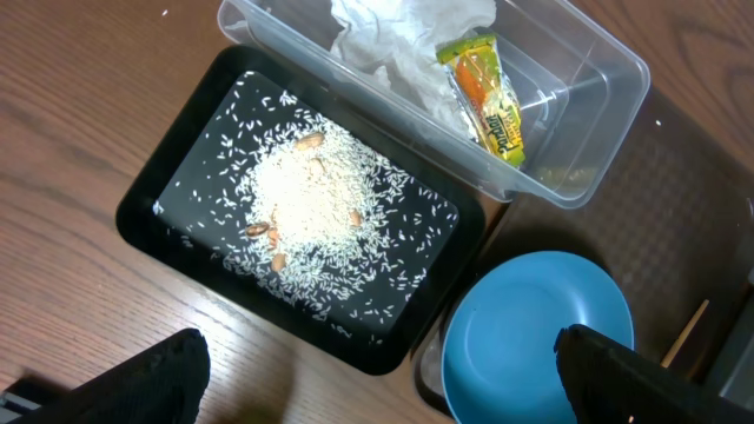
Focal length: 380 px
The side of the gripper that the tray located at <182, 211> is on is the left.
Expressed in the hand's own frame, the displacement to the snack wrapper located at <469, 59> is 7.8 cm right, 4.6 cm up and 28.3 cm forward.
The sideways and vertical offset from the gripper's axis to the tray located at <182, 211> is 17.5 cm left and 7.5 cm down.
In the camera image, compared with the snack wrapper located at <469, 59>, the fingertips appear lower.
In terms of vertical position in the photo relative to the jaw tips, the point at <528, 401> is further down.
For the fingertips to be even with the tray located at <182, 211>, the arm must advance 23.3 cm.
